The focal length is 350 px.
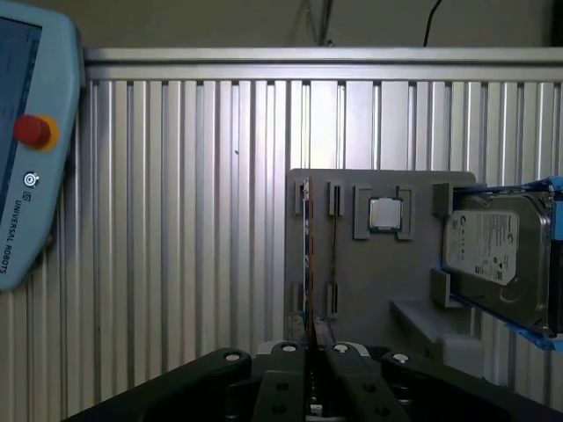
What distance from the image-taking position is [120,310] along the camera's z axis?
0.396 m

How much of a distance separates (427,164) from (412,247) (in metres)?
0.093

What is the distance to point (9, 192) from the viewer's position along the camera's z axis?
0.356 metres

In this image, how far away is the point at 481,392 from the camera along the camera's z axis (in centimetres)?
8.4

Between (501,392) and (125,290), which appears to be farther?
(125,290)

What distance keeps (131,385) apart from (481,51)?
0.545m

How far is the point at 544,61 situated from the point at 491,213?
0.722ft

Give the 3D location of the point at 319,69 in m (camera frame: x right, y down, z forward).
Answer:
(0.042, -0.162, 0.384)

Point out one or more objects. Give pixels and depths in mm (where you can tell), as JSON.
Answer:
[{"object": "teach pendant", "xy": [26, 159], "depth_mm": 353}, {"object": "ram", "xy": [306, 254]}, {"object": "grey fixture", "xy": [369, 291], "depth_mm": 383}]

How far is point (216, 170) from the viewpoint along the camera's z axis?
390mm

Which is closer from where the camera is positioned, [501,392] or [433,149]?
[501,392]

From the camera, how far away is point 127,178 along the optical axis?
392mm

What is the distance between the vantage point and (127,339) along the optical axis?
15.67 inches

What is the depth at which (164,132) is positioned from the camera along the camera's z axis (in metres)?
0.394

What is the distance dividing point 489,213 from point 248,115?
258mm

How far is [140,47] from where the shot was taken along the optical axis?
0.395 metres

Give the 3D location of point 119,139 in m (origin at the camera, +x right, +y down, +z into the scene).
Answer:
(-0.184, -0.086, 0.391)

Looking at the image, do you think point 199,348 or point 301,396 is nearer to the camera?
point 301,396
